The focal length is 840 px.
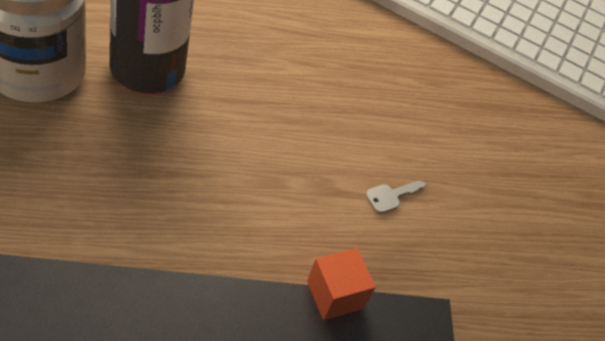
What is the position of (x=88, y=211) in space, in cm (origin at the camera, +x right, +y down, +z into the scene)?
(-13.2, 2.5, 52.1)

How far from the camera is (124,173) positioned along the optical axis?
543 mm

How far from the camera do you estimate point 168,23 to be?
0.53 metres

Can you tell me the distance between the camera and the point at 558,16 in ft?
2.30

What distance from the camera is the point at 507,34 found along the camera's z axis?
671mm

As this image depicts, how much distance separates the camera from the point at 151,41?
53.8 centimetres

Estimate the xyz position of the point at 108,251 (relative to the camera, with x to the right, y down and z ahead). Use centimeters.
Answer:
(-11.6, 4.9, 50.8)

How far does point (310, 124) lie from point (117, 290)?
185 mm

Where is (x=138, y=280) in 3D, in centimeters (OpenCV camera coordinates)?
(-9.7, 6.5, 50.0)

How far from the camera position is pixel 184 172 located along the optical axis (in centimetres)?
55.2

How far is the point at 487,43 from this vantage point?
2.179ft

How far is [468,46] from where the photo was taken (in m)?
0.67

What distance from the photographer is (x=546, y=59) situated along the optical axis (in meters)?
0.66
